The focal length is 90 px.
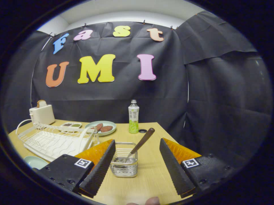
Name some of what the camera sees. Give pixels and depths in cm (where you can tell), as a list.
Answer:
- black ring (143, 131)
- wooden table (153, 176)
- green drink bottle (133, 120): 49.5 cm
- toaster (42, 113)
- pale green plate (35, 162)
- small dish (71, 125): 53.7 cm

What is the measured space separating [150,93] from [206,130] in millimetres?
634

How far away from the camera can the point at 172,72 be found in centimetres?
83.6

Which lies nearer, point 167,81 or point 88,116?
point 88,116

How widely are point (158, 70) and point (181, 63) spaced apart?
298mm

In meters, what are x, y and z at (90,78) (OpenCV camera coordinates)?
(-0.412, -0.248, 0.718)

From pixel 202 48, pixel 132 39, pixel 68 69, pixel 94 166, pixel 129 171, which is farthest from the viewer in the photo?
pixel 132 39

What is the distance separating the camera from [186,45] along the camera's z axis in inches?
27.84

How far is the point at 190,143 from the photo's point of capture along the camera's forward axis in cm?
71.7

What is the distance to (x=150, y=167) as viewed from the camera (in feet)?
0.66

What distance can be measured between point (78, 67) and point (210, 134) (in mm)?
1330

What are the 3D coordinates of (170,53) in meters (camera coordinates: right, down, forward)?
(0.364, -0.615, 0.816)

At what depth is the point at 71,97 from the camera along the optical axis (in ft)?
2.26

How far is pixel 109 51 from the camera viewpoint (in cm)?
73.1

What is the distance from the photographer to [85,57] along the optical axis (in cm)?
67.9

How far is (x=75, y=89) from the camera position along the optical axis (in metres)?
0.69

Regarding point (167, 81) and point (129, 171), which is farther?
point (167, 81)

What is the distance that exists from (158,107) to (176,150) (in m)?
0.76
